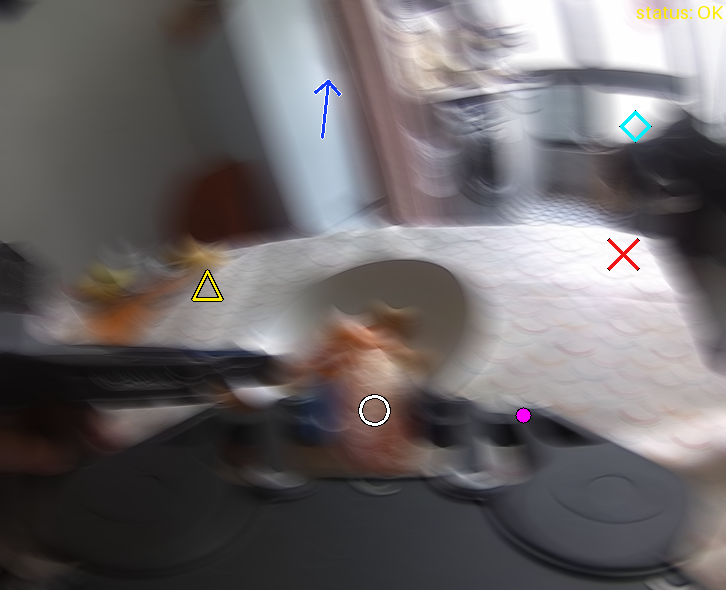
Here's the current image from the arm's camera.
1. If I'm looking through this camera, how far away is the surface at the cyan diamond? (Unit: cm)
168.6
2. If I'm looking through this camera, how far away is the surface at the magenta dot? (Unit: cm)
8.0
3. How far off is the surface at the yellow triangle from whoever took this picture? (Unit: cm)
52.1
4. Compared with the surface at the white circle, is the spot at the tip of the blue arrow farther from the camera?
Yes.
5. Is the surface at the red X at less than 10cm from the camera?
No.
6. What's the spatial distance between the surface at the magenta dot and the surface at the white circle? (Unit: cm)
5.3
